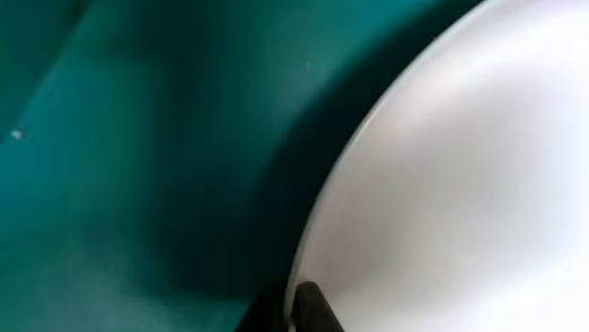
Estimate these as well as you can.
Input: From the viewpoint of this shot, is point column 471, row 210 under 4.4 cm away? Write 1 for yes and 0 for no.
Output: 0
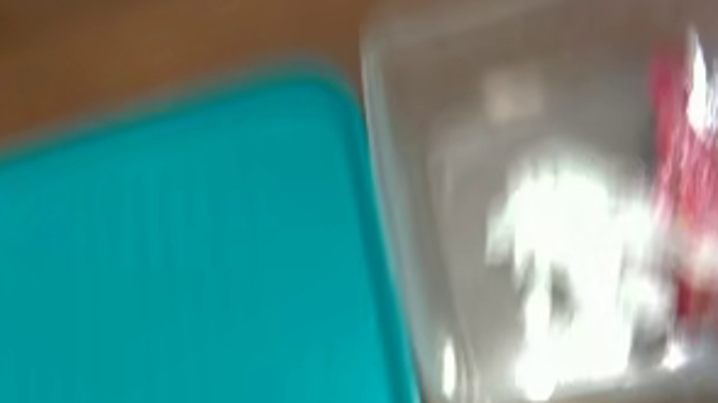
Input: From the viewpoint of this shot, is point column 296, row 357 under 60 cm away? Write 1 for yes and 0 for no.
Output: 1
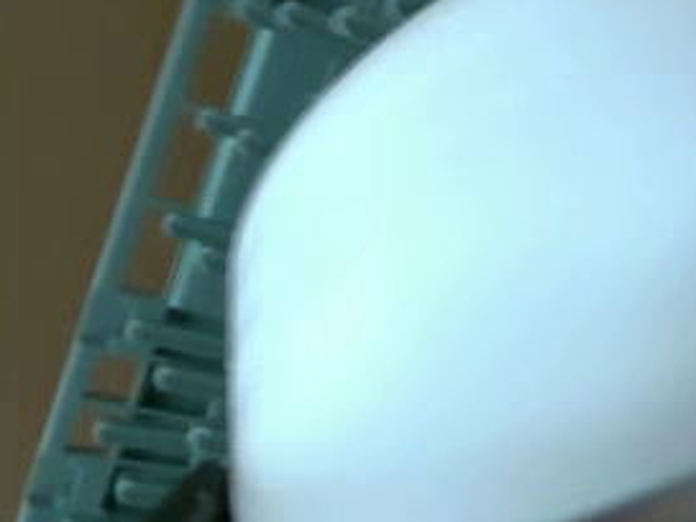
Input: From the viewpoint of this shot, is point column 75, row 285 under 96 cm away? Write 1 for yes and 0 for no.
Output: 1
